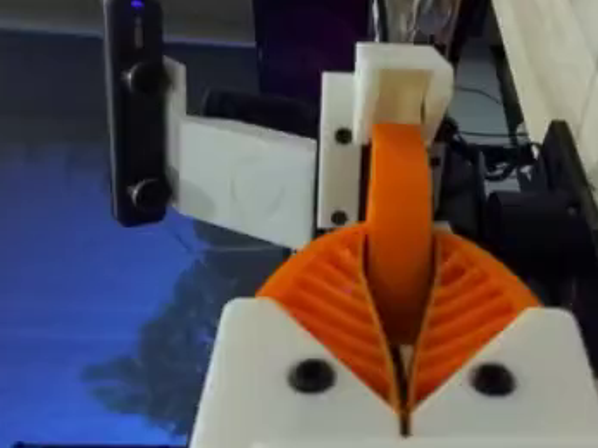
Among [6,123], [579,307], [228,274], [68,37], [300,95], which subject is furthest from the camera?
[68,37]

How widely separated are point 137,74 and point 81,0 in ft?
8.961

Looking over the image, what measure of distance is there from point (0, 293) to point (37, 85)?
94.0 cm

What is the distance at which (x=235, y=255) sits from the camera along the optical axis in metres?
2.396

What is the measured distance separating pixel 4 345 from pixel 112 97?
203.9 cm

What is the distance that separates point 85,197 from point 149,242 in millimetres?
309

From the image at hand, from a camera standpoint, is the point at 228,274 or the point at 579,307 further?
the point at 228,274

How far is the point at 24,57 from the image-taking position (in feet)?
9.213

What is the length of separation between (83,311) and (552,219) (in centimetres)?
204.2

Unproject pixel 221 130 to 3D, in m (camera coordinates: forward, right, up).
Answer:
(0.345, -0.041, 0.051)

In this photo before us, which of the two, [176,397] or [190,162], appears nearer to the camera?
[190,162]

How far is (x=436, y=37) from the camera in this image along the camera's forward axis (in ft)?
4.876

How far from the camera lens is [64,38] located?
2.882 m

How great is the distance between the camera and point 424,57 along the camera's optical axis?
24.6cm

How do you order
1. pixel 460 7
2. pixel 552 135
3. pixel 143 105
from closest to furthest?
1. pixel 143 105
2. pixel 552 135
3. pixel 460 7

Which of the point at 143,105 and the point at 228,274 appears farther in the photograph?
the point at 228,274

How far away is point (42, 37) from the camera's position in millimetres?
2872

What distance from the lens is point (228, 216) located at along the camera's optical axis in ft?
1.157

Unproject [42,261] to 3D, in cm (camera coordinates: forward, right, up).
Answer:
(232.3, -87.3, -12.5)

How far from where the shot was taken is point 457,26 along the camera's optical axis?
54.44 inches

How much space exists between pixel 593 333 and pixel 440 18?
1157 mm

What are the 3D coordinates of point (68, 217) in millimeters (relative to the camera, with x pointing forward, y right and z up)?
(2423, -824, 25)

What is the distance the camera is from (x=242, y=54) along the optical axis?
302.1 cm
